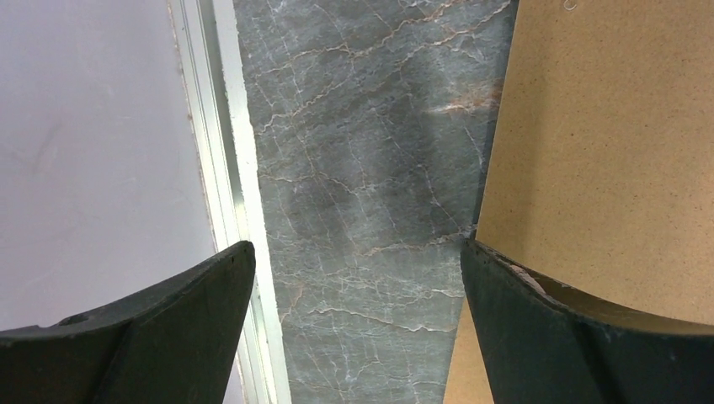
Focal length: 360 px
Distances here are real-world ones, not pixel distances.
**Give me the direct distance from the spot at (11, 224) to the spot at (606, 189).**
24.0 cm.

**Would the spot at (657, 234) be farther from the viewpoint than the spot at (165, 111)? Answer yes or no.**
No.

**Distance of the spot at (503, 33) from the lens?**
12.2 cm.

**From where this photo was taken, how far away is the spot at (11, 224)?**
15.7 cm.

**In three-dimensional space, how far apart are the spot at (503, 33) and the spot at (283, 22)?**
8.6 cm.

**Find the depth of the spot at (402, 184).**
15.3 cm.

